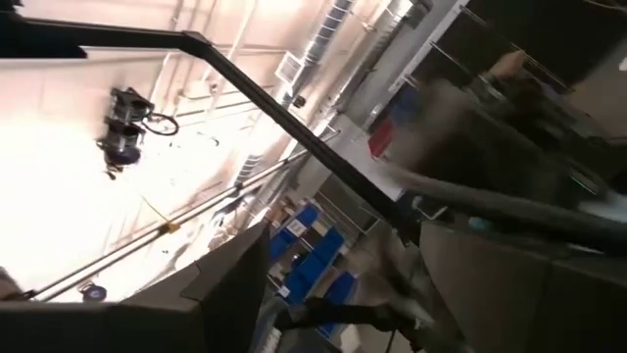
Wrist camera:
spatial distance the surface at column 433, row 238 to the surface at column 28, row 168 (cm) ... 335
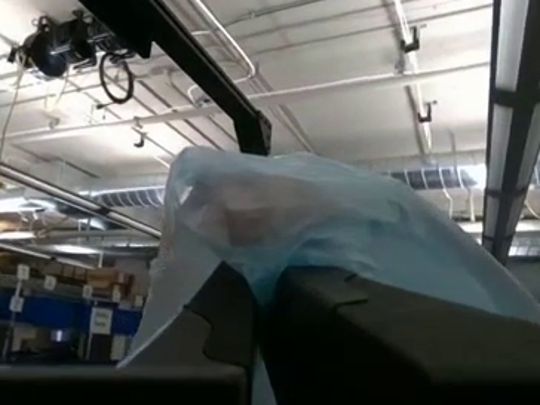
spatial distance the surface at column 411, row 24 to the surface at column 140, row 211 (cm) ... 358
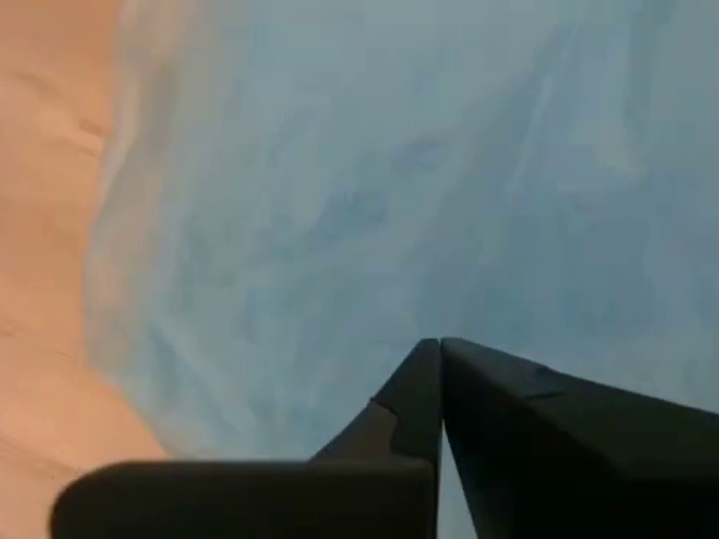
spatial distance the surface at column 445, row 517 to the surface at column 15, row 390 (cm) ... 16
